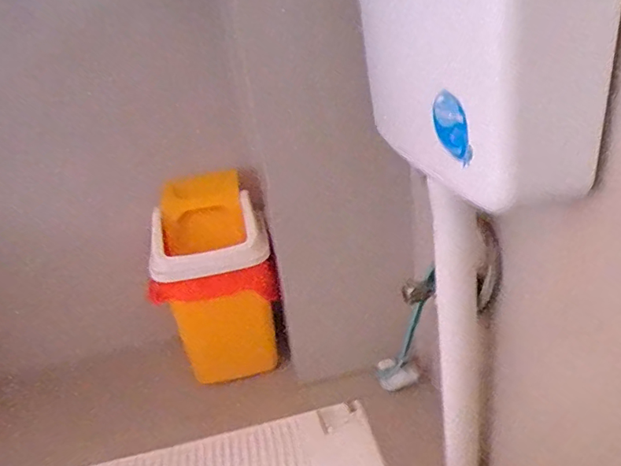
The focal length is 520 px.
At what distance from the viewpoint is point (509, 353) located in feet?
2.296

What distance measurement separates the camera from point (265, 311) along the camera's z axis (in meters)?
1.027

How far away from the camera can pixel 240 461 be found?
925 millimetres

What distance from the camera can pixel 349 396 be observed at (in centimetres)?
101.8

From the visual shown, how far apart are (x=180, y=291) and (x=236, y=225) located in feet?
0.625

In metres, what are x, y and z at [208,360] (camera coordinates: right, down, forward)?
(-0.207, 0.261, 1.054)

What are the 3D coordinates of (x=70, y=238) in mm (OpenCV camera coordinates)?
(-392, 8, 845)

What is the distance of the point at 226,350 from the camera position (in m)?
1.052

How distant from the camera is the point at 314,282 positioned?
107.9 cm

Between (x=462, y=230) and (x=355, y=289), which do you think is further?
(x=355, y=289)

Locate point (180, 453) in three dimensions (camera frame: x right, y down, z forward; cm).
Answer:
(-23.8, 40.5, 94.8)

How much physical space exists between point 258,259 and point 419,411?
1.353ft

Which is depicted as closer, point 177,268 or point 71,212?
point 71,212

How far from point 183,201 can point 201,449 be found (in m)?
0.458

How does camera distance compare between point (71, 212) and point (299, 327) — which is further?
point (299, 327)

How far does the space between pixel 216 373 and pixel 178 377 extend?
0.077 metres

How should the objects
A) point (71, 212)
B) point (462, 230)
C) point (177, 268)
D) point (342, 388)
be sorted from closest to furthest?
point (462, 230)
point (71, 212)
point (177, 268)
point (342, 388)

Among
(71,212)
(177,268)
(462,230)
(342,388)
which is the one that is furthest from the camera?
(342,388)

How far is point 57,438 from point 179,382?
23.7 cm

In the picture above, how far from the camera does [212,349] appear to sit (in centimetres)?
104.2

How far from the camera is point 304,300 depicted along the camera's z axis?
3.553 feet

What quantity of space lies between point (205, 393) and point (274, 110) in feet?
1.967

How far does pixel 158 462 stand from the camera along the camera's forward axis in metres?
0.940
